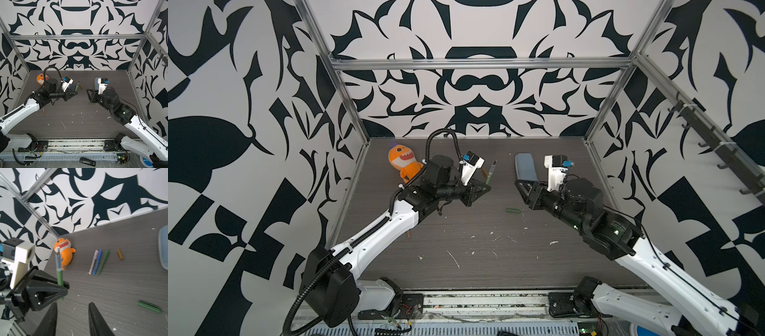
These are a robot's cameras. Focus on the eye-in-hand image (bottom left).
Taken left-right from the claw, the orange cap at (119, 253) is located 22.4 cm right.
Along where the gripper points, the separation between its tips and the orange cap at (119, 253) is 33.3 cm.
